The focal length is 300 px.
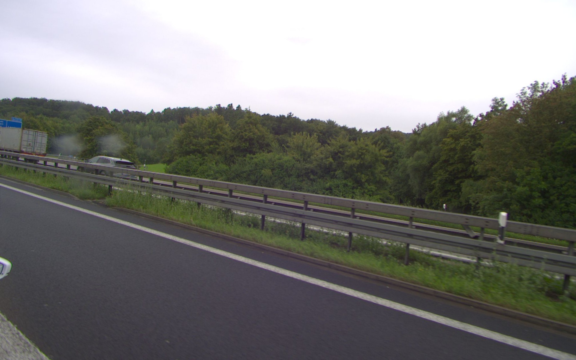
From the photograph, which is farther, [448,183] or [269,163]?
[448,183]

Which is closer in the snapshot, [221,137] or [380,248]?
[380,248]

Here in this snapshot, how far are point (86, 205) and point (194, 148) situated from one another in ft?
89.5

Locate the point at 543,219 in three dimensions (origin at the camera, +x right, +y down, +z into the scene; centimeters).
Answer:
(1561, 185, 1816)

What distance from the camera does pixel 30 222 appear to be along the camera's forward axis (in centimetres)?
647

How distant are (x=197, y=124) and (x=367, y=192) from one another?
78.4 ft

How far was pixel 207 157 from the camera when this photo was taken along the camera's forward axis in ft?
114

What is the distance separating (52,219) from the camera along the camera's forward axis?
702 cm

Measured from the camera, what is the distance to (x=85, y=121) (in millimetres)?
58788

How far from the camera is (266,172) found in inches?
1090

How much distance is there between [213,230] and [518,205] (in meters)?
20.9

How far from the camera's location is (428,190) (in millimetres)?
39415

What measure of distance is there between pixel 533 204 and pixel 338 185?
42.1 feet

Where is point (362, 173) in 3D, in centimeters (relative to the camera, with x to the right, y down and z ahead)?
(694, -134, 2796)

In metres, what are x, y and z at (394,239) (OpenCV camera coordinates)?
(2.24, 1.05, 6.33)

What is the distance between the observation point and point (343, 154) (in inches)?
1082

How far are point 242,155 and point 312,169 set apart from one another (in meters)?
8.76

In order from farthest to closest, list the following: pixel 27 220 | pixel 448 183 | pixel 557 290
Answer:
pixel 448 183 → pixel 27 220 → pixel 557 290

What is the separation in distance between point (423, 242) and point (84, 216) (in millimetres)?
8589

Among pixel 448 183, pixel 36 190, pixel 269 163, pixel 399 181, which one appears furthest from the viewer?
pixel 399 181

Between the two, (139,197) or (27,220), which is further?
(139,197)

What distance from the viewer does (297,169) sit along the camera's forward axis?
92.7ft

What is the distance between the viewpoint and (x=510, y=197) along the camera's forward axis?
1944 centimetres
